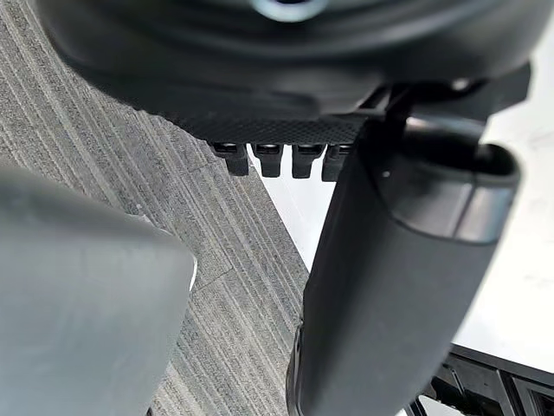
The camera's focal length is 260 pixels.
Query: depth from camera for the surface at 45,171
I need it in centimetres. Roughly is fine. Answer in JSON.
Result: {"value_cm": 54}
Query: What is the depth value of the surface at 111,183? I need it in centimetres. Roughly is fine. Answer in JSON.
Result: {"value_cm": 57}
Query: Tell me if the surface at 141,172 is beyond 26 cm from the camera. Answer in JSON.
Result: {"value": true}
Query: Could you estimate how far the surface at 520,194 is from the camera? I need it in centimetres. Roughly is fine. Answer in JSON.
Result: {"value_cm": 21}
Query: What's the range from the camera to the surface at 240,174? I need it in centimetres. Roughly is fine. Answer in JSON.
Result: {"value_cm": 14}
